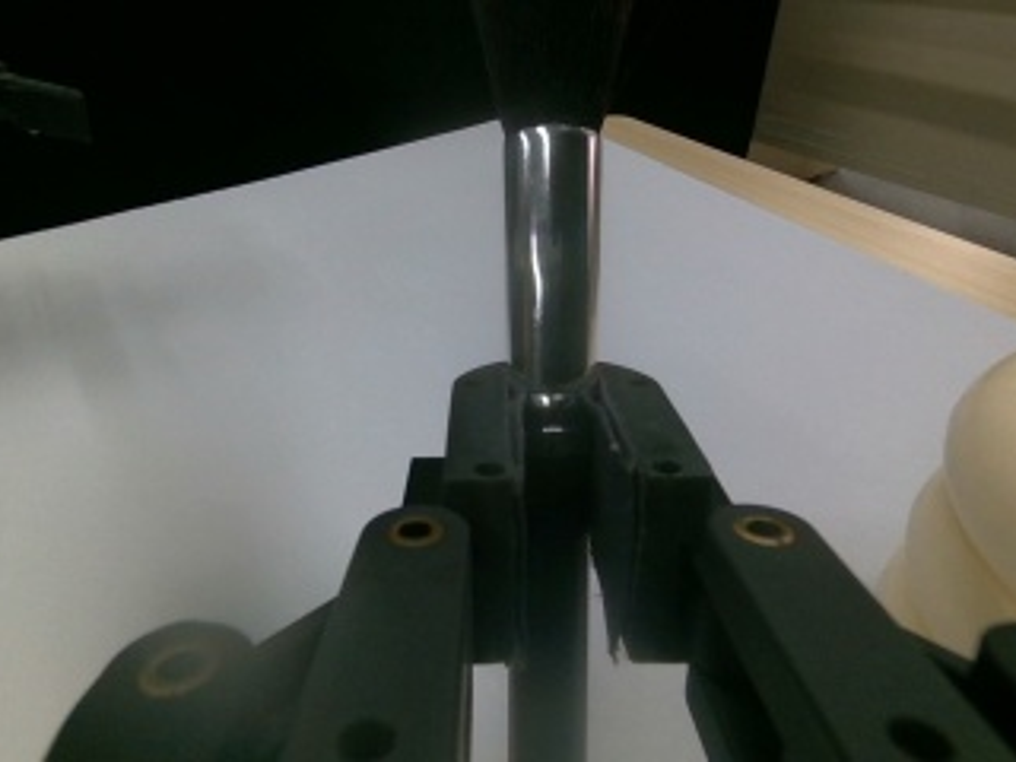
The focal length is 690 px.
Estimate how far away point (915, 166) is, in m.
1.439
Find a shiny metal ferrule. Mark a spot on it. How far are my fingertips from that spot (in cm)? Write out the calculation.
Where the fingertips would meet: pixel (545, 419), depth ≈ 11.2 cm
Shiny metal ferrule: pixel (550, 150), depth ≈ 8.0 cm
Forward = object depth - fingertip depth = 8.0 - 11.2 = -3.2 cm
Right of the fingertips ≈ -0.2 cm
Down from the fingertips ≈ -3.3 cm
Distance = sqrt(forward^2 + right^2 + down^2) = sqrt((-3.2)^2 + (-0.2)^2 + (-3.3)^2) = 4.6 cm
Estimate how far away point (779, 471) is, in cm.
26.8
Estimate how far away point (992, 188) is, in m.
1.325
